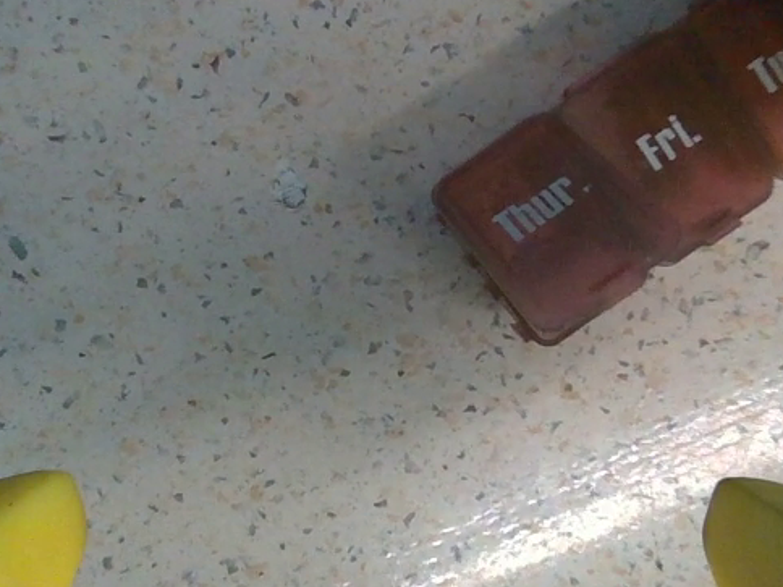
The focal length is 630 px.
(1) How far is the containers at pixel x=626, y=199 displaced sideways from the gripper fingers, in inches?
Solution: 1.7 in to the right
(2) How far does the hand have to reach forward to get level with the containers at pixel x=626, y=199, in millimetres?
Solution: about 46 mm
